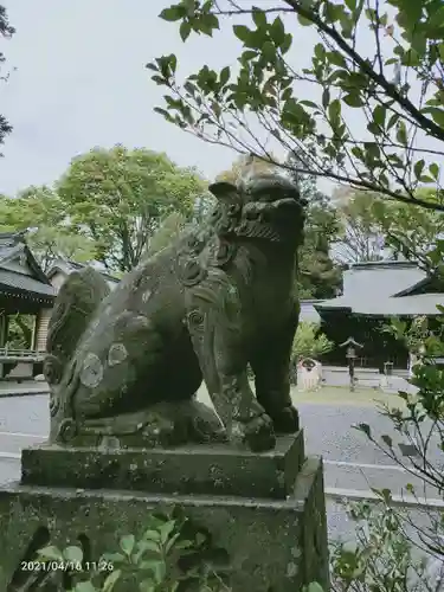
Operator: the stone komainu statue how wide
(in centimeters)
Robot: 80
